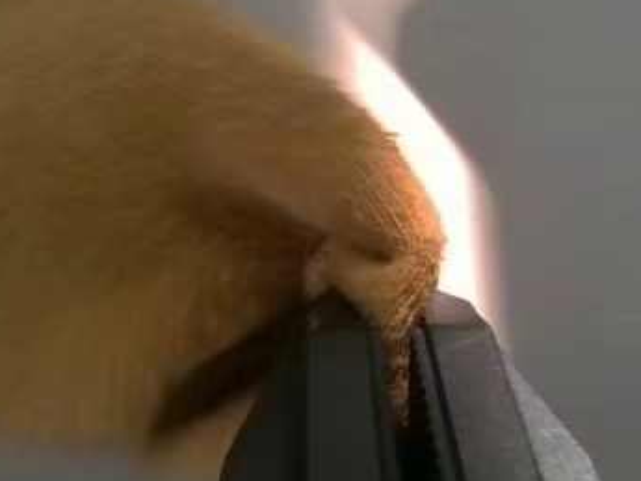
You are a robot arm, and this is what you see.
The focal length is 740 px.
Prompt: From where this photo was taken, how far away is pixel column 65, row 32?
Response: Around 9.3 cm.

Prompt: closer one? pixel column 547, row 472 / pixel column 331, row 86
Response: Pretty sure it's pixel column 547, row 472.

Prompt: Tell me the distance between the camera and pixel column 340, row 184.
Response: 8.2 cm, roughly.

Prompt: Depth of pixel column 47, row 177 from the viewer?
Response: Maybe 9.2 cm.

Prompt: Give the depth of pixel column 130, row 236 relative to the camera.
Response: Depth: 9.2 cm.

